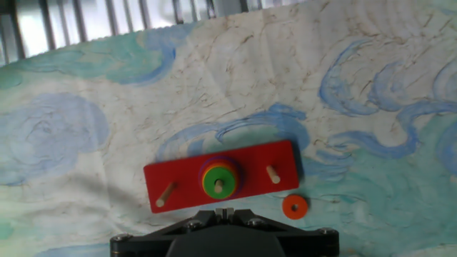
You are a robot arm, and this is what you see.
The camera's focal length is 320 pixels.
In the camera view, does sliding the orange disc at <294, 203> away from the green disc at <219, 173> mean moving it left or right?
Right.
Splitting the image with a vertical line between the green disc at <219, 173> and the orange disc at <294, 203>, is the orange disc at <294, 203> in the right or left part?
Right.
